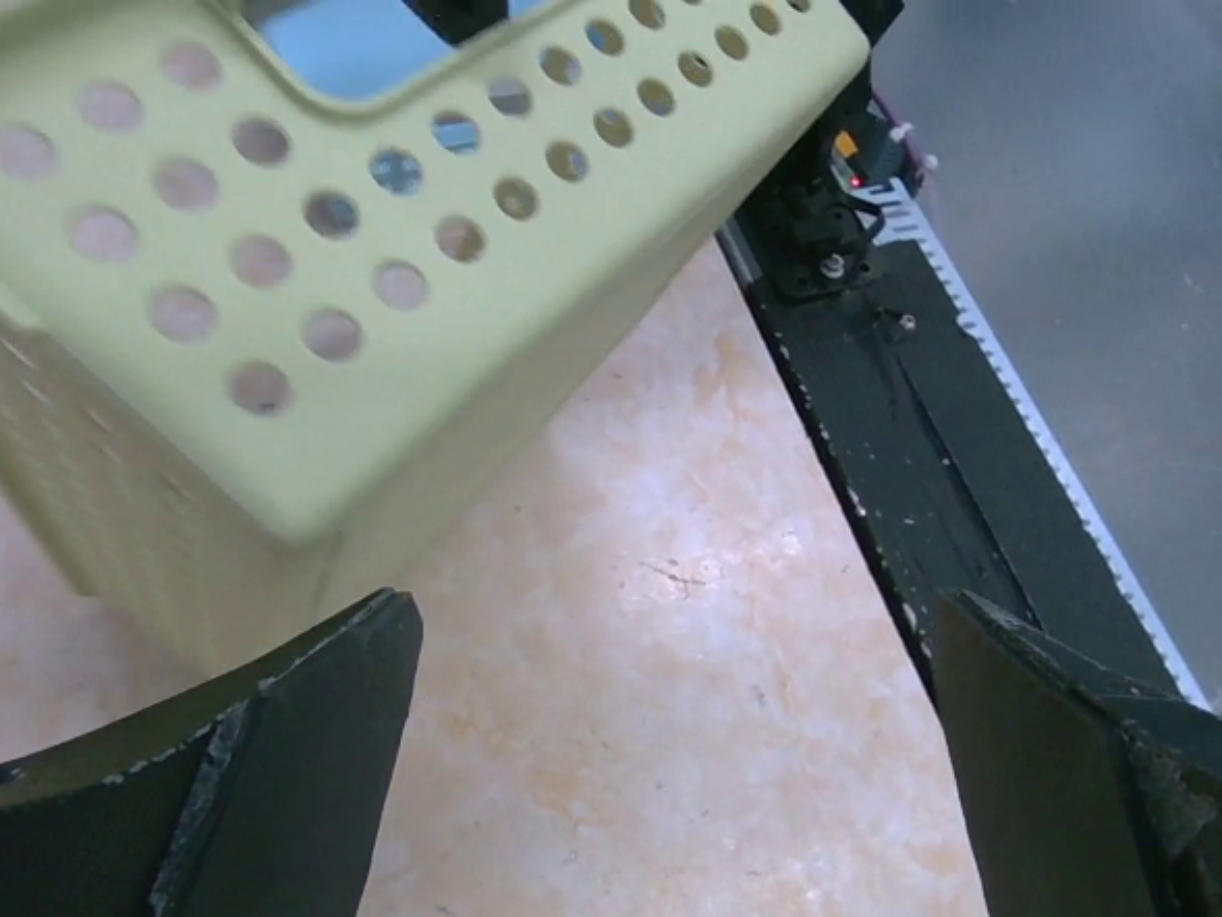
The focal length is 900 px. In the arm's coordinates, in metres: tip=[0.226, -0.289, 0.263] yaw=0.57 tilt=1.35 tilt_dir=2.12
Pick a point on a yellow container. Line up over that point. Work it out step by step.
Yellow container: pixel (243, 337)
Going straight down, the gripper lands at: (605, 821)
Gap right in the image ≈ -0.068 m
Gap up in the image ≈ 0.032 m
Image right, in the arm's axes = (cos(yaw), sin(yaw)) = (cos(0.57), sin(0.57)) = (0.842, 0.540)
Image up, in the arm's axes = (-sin(yaw), cos(yaw)) = (-0.540, 0.842)
Move = gap right × image right + gap up × image up = -0.068 × (0.842, 0.540) + 0.032 × (-0.540, 0.842) = (-0.075, -0.010) m
New position = tip + move = (0.226, -0.289) + (-0.075, -0.010) = (0.151, -0.299) m
Distance to move = √((-0.075)² + (-0.010)²) = 0.076 m
Lined up before the move (within 0.02 m)? 0.076 ≥ 0.02, so no
